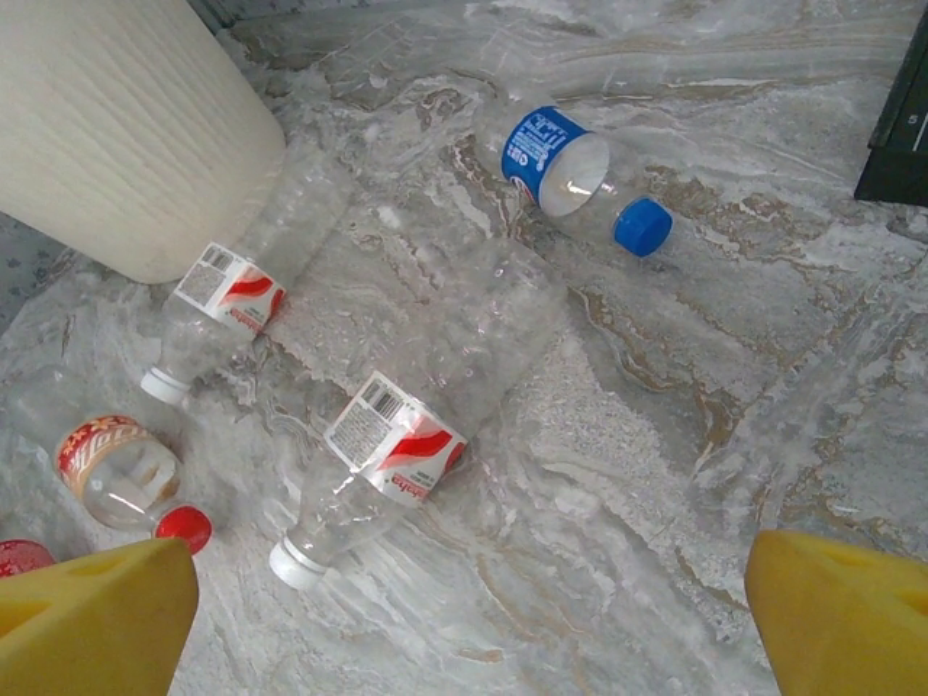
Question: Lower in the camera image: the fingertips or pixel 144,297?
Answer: The fingertips.

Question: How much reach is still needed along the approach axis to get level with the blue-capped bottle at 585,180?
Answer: Roughly 27.6 cm.

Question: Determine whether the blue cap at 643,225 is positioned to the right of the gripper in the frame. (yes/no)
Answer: Yes.

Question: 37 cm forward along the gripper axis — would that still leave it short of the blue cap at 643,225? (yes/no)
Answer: No.

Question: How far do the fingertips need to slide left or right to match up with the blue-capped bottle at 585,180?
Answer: 7.1 cm to the right.

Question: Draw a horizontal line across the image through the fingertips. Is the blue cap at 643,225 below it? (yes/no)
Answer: No.

